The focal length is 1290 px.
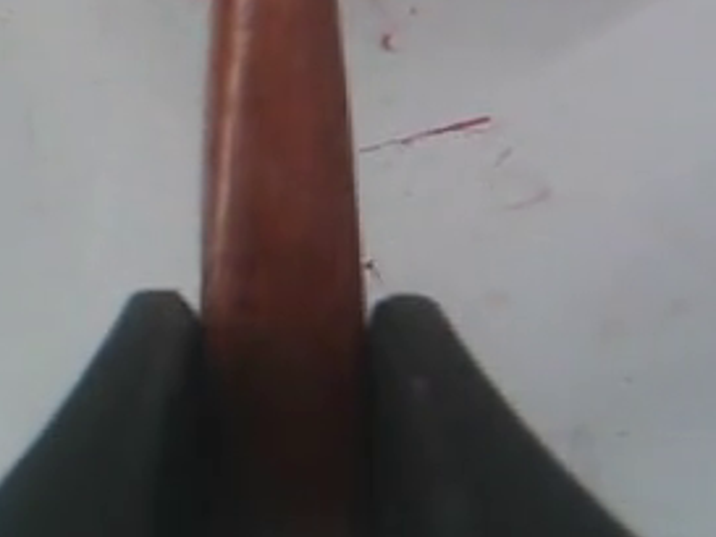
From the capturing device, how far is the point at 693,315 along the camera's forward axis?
267mm

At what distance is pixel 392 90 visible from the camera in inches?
9.54

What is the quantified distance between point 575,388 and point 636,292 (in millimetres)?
23

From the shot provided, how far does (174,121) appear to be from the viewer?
9.32 inches

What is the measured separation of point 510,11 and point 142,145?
0.241ft

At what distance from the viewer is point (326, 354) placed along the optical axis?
10.9cm

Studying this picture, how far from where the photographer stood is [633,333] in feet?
0.873

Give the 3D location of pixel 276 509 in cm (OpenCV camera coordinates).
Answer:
(-0.7, 1.9, 10.7)

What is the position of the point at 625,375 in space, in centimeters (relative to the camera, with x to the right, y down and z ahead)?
(5.3, 2.1, 26.8)

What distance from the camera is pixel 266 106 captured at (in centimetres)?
10.7

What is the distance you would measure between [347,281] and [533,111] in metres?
0.147

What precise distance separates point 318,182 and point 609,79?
0.154m

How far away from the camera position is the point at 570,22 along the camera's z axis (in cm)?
24.5

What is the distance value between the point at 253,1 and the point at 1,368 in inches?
6.08

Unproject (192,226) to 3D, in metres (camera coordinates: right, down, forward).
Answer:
(-0.031, -0.008, 0.243)

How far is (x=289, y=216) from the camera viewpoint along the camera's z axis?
0.353 feet

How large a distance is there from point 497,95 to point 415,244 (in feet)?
0.107

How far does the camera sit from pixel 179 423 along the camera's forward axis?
0.105m
